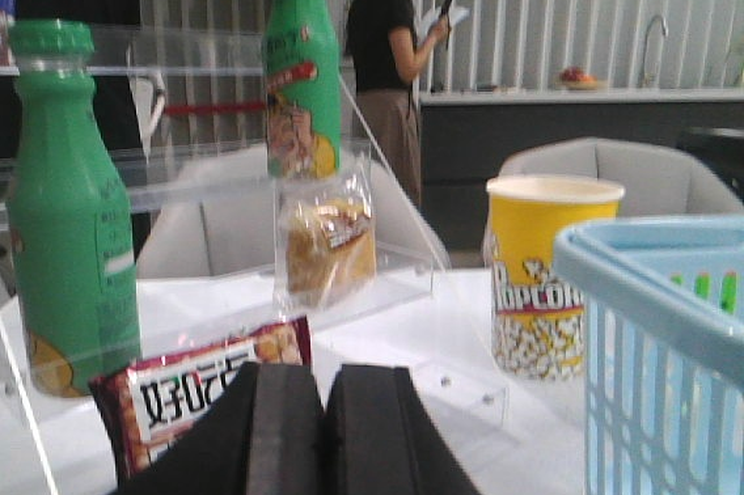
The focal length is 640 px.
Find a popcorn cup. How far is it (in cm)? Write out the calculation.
Location: (539, 331)
Opposite edges: (551, 379), (556, 176)
Size in the image = sqrt((556 - 551)**2 + (379 - 176)**2) = 203 px
Actual size ~ 20.0 cm
Depth = focal length * actual size / size in the image = 640 * 20.0 / 203 = 63.1 cm
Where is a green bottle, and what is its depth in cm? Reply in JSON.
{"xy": [67, 202], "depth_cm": 34.5}
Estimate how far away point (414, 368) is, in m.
0.64
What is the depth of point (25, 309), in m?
0.37
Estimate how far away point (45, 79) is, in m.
0.34
